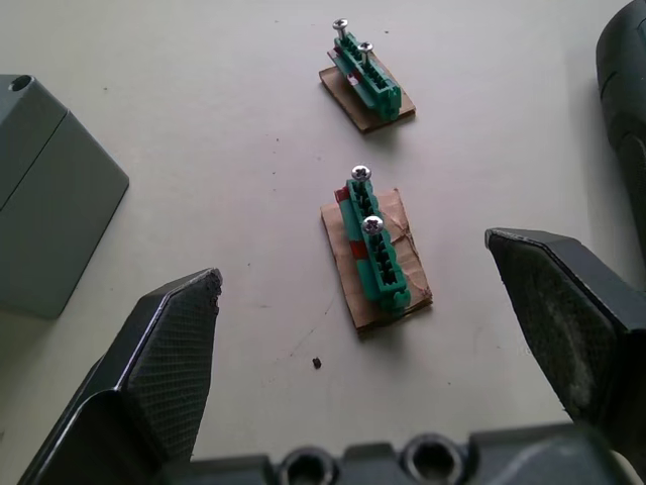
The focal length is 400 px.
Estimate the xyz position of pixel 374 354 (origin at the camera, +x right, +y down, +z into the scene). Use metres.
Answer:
(0.015, 0.033, 0.116)

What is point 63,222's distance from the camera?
0.459ft

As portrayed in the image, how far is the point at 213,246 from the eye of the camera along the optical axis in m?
0.143

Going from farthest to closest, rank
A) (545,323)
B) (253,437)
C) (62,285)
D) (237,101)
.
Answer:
1. (237,101)
2. (62,285)
3. (253,437)
4. (545,323)

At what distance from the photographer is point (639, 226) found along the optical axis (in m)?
0.121

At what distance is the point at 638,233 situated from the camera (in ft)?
0.399

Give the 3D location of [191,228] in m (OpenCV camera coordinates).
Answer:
(-0.050, -0.004, 0.149)

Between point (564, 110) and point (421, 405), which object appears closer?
point (421, 405)

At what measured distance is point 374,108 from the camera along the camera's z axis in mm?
156

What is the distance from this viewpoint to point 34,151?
0.416ft

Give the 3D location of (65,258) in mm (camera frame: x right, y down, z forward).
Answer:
(-94, 6, 142)

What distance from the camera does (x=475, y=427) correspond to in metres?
0.103

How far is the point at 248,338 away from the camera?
0.122 m

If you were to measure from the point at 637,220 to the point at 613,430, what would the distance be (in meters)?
0.088

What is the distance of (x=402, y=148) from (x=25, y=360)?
0.151 m

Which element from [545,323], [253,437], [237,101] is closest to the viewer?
[545,323]

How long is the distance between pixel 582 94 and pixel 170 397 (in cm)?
17.6

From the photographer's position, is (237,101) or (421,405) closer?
(421,405)

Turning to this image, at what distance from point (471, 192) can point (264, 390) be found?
9.4 centimetres

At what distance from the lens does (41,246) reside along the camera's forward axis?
0.133 m

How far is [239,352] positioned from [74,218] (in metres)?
0.082

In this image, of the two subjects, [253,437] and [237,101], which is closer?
[253,437]

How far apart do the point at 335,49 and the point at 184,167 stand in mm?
82
